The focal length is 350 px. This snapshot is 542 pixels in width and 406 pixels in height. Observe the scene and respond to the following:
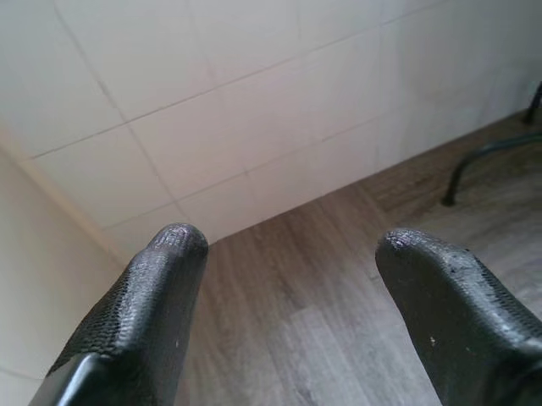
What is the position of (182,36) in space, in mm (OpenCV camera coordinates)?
(-157, -285, 592)

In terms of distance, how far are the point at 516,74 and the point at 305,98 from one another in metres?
0.65

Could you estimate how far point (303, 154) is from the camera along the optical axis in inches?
34.79

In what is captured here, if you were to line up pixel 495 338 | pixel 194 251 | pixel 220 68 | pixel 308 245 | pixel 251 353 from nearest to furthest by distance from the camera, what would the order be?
pixel 495 338 → pixel 194 251 → pixel 220 68 → pixel 251 353 → pixel 308 245

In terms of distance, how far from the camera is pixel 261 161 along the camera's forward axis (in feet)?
2.79

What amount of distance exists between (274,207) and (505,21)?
28.99 inches

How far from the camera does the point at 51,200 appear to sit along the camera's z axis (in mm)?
705

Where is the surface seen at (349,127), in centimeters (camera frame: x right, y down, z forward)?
(19.1, -19.1, 87.6)

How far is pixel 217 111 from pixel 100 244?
17.14 inches

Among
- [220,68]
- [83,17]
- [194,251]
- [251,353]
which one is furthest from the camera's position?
[251,353]

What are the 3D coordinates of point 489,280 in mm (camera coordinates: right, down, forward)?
(42, 15, 66)

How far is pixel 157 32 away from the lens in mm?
574

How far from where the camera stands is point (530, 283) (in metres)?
0.78

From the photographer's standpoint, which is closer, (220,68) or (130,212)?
(220,68)

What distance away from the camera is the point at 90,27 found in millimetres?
535

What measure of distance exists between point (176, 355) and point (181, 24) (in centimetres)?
61.8

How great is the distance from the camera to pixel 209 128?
73.7 cm

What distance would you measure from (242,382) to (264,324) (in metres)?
0.13

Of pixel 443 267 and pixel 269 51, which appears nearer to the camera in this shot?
pixel 443 267

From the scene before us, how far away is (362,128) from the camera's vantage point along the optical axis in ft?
2.94

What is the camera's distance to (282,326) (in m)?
0.79

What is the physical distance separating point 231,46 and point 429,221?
2.132 ft
